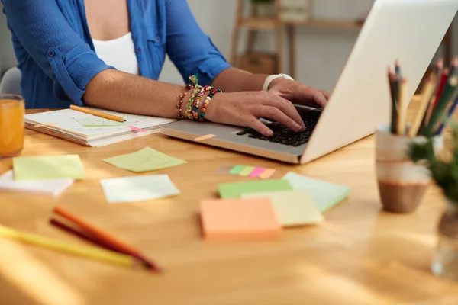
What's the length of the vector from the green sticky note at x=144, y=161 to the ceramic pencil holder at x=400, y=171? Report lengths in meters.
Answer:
0.365
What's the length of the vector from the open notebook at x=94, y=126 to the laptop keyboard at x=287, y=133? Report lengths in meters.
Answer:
0.300
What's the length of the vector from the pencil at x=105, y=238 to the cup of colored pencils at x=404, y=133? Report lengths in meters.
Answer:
0.355
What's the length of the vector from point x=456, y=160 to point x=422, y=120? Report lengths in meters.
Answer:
0.136
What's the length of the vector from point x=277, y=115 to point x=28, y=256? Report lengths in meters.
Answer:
0.501
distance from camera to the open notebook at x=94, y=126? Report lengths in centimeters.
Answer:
120.7
